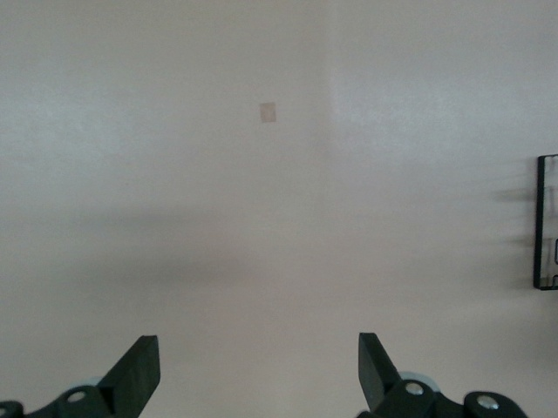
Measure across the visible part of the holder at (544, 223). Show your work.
Physical size ~ 22.8 cm
Edge pixels: (545, 155), (545, 290)
Size in pixels = 290 - 155 = 135 px
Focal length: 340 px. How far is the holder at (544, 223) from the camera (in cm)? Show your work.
Distance = focal length * physical size / size in pixels = 340 * 22.8 / 135 = 57.4 cm
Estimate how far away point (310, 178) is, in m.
0.542
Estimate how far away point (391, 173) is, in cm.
54.2
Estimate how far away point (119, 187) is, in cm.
54.1
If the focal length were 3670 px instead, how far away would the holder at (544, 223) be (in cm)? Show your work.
Distance = focal length * physical size / size in pixels = 3670 * 22.8 / 135 = 619.8 cm
